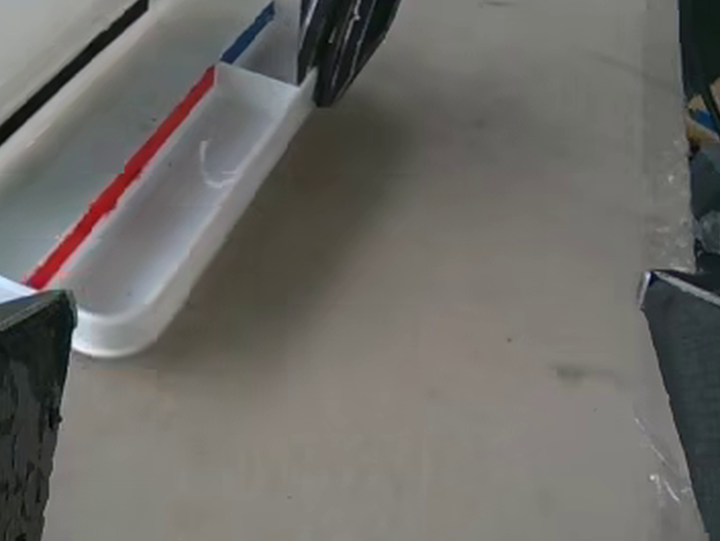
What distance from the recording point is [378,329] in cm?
25.6

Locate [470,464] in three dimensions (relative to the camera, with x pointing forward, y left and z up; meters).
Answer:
(0.231, -0.031, -0.055)

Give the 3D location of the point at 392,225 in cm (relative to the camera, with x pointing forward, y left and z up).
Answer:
(29.1, -1.1, 1.6)

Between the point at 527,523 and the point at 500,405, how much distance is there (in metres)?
0.039

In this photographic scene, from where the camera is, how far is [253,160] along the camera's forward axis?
0.271 meters

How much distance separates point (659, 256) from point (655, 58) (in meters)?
0.162

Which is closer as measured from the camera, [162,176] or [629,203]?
[162,176]

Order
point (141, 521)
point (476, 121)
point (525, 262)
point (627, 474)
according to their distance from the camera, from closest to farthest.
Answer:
point (141, 521) → point (627, 474) → point (525, 262) → point (476, 121)

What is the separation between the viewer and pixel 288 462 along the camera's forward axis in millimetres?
216

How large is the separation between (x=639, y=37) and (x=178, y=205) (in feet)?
0.981

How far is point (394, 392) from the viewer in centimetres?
24.1

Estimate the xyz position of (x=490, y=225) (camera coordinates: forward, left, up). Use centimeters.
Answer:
(30.6, -4.8, 1.7)

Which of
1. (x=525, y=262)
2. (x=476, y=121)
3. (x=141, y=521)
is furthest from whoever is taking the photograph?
(x=476, y=121)

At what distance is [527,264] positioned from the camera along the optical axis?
0.973ft

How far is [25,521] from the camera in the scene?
7.8 cm

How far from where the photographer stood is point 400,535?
21.0 centimetres

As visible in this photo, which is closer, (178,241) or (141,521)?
(141,521)

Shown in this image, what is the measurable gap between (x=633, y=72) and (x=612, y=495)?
255 mm

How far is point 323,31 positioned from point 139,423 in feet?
0.545

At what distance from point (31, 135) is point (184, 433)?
0.422 feet

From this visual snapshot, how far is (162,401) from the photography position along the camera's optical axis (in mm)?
218

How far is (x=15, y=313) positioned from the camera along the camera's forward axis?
8.2cm

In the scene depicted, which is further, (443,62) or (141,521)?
(443,62)
